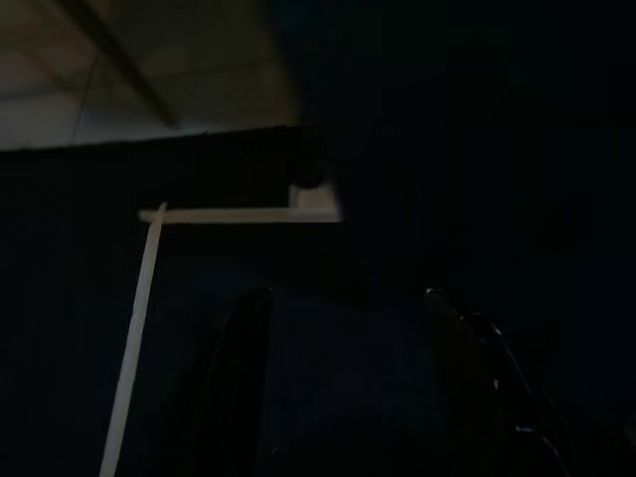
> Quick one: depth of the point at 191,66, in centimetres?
around 85.8 cm
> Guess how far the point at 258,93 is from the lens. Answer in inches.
around 31.2 in
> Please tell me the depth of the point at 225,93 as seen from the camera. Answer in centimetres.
around 80.9 cm
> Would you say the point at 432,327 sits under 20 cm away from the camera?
yep
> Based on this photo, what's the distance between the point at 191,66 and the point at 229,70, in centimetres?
around 9.8 cm
